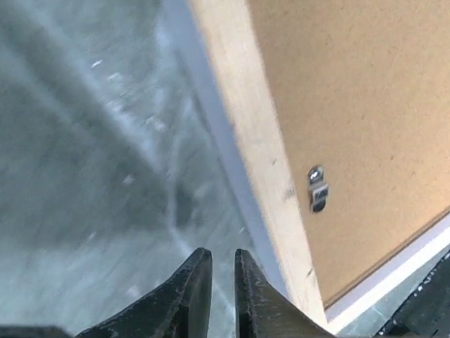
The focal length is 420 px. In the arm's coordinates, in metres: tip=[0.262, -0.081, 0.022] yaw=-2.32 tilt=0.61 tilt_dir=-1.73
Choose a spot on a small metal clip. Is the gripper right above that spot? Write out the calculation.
Small metal clip: pixel (317, 188)
Going straight down, the gripper lands at: (198, 227)
Error right in the picture ≈ 0.051 m
Error up in the picture ≈ 0.007 m
Picture right, in the arm's axes = (cos(yaw), sin(yaw)) = (cos(-2.32), sin(-2.32)) = (-0.681, -0.732)
Picture up, in the arm's axes = (-sin(yaw), cos(yaw)) = (0.732, -0.681)
Move = error right × picture right + error up × picture up = 0.051 × (-0.681, -0.732) + 0.007 × (0.732, -0.681) = (-0.030, -0.042) m
Target = tip + move = (0.262, -0.081) + (-0.030, -0.042) = (0.232, -0.123) m
Length of the move = √((-0.030)² + (-0.042)²) = 0.052 m
Lined up (within 0.02 m)? 0.052 ≥ 0.02, so no
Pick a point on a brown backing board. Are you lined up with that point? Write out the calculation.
Brown backing board: pixel (429, 65)
Going straight down, the gripper lands at: (198, 227)
Error right in the picture ≈ 0.107 m
Error up in the picture ≈ 0.051 m
Picture right, in the arm's axes = (cos(yaw), sin(yaw)) = (cos(-2.32), sin(-2.32)) = (-0.681, -0.732)
Picture up, in the arm's axes = (-sin(yaw), cos(yaw)) = (0.732, -0.681)
Move = error right × picture right + error up × picture up = 0.107 × (-0.681, -0.732) + 0.051 × (0.732, -0.681) = (-0.036, -0.113) m
Target = tip + move = (0.262, -0.081) + (-0.036, -0.113) = (0.226, -0.194) m
Length of the move = √((-0.036)² + (-0.113)²) = 0.119 m
Lined up (within 0.02 m)? 0.119 ≥ 0.02, so no
